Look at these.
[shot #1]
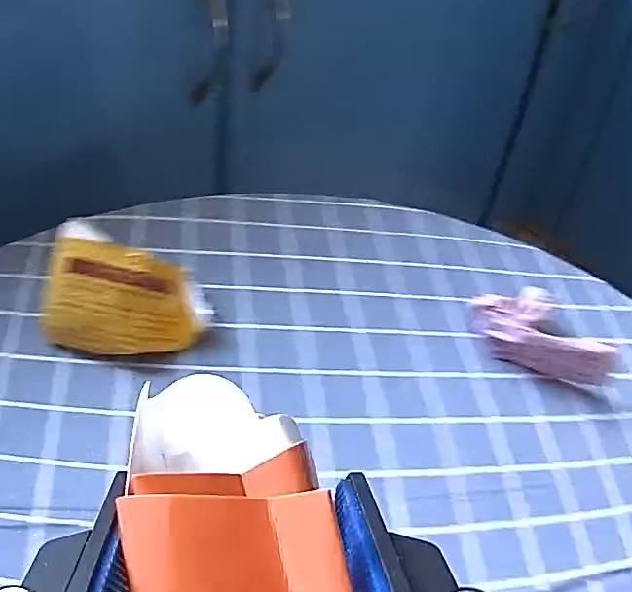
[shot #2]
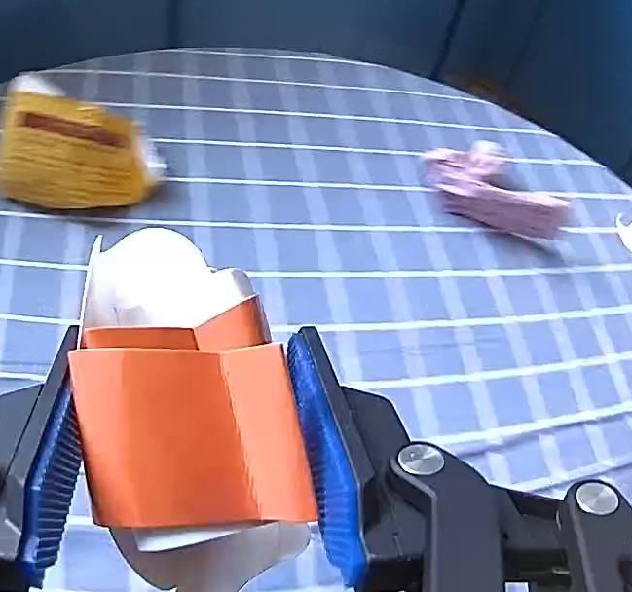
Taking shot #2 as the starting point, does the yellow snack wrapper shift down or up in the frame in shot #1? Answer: down
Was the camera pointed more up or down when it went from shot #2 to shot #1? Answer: up
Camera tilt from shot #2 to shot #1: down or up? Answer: up
